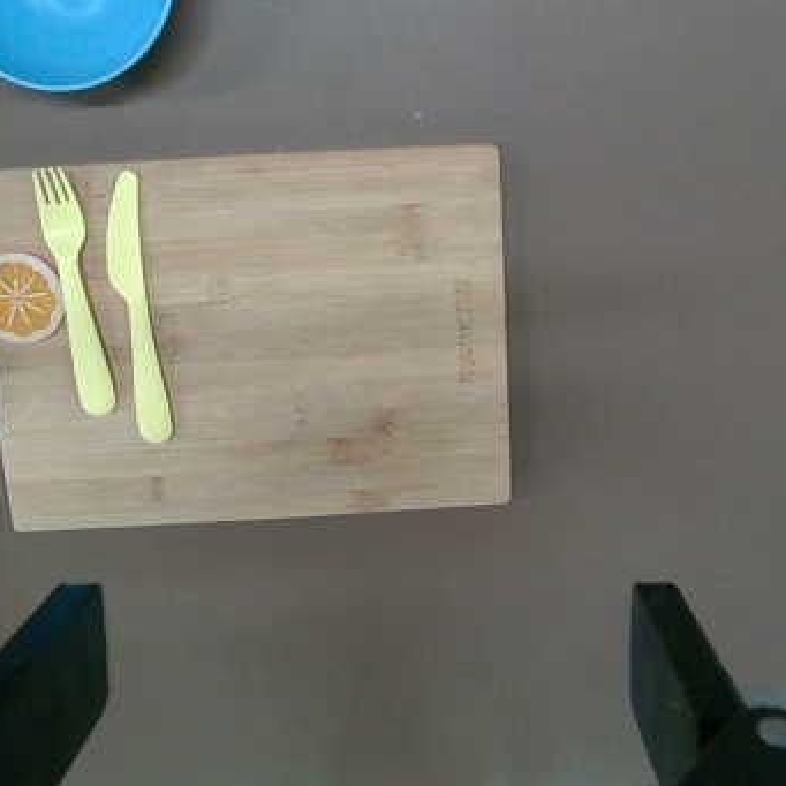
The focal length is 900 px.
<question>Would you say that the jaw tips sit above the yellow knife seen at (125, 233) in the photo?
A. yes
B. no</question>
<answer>B</answer>
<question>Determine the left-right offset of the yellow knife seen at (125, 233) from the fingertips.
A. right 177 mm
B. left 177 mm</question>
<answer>B</answer>
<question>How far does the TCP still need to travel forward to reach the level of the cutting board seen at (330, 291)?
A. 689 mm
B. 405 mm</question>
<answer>B</answer>
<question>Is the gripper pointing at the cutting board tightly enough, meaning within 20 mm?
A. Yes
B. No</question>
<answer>B</answer>
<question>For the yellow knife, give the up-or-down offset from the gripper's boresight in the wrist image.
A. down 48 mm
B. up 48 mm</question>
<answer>B</answer>
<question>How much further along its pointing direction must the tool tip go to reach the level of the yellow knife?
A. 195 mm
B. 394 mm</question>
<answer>B</answer>
